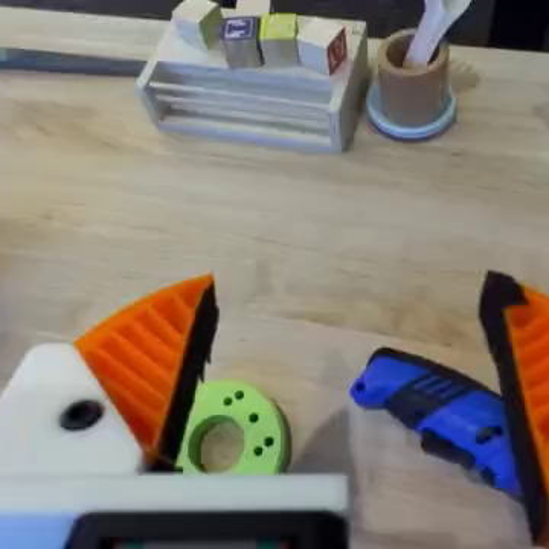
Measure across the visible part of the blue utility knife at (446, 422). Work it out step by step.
True span ≈ 5.5 cm
Endpoints: (430, 454), (470, 378)
Apparent span = sqrt((470 - 430)^2 + (454 - 378)^2) = 86 px
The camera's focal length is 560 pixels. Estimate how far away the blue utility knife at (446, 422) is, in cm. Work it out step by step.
Depth = focal length * true span / apparent span = 560 * 5.5 / 86 = 35.8 cm
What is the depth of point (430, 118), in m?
0.48
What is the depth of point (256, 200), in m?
0.48
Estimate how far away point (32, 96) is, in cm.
56.3
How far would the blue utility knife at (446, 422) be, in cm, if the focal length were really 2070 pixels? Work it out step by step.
Depth = focal length * true span / apparent span = 2070 * 5.5 / 86 = 132.4 cm
